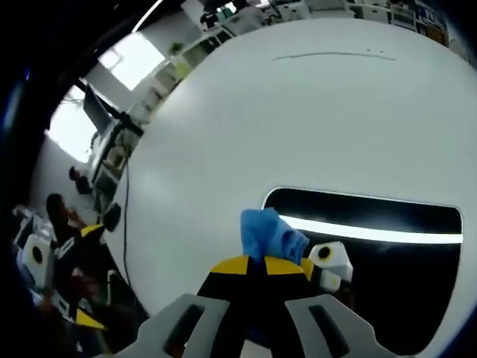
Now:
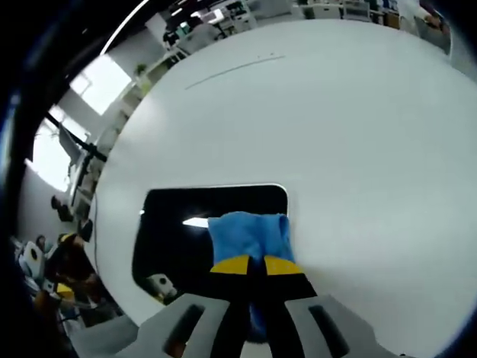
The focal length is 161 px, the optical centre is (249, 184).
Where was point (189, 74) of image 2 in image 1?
[267, 46]
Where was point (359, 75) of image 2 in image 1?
out of view
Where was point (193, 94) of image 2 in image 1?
[300, 66]
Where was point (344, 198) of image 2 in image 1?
out of view
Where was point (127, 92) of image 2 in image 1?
[160, 70]
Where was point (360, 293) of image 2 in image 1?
out of view
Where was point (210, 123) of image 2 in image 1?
[363, 111]
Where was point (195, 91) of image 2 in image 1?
[299, 63]
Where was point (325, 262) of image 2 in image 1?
out of view
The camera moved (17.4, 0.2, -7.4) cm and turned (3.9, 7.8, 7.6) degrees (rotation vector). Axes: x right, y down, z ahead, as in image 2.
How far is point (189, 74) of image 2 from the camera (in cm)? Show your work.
Same point in image 1: (267, 46)
Lens distortion: too large to triangulate
Estimated depth: about 47.3 cm
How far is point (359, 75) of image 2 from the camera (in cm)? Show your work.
Same point in image 1: out of view, so can't triangulate
Estimated depth: about 18.0 cm
